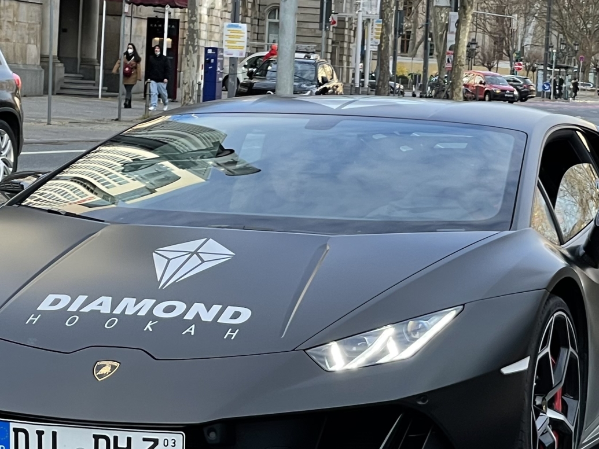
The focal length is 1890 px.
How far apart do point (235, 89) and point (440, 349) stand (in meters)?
32.8

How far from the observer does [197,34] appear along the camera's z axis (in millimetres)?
41048

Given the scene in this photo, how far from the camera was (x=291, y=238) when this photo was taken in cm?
556

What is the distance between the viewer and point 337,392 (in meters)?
4.84

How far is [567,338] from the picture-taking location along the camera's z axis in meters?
5.69

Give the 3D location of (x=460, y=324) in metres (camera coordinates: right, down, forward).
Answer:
(0.44, 0.27, 5.11)

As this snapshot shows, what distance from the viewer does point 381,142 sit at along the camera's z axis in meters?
6.31

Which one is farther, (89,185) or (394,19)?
(394,19)

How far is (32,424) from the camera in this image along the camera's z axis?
492 centimetres

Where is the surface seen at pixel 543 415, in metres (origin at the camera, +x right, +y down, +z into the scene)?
(0.71, 0.56, 5.51)

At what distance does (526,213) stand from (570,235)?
1.08ft

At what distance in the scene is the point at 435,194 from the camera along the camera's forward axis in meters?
5.97

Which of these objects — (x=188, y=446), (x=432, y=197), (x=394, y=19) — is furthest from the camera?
(x=394, y=19)

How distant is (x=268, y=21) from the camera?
235 feet

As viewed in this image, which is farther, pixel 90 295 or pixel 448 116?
pixel 448 116

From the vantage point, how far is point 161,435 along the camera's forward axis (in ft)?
15.8

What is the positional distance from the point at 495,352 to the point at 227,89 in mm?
31752

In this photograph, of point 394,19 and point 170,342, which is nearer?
point 170,342

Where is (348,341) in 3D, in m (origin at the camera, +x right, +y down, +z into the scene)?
(0.13, 0.31, 4.98)

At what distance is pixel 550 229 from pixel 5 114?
12638mm

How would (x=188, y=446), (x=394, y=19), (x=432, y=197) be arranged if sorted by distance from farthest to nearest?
(x=394, y=19), (x=432, y=197), (x=188, y=446)

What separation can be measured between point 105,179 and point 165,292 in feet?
3.60

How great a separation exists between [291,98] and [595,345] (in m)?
1.60
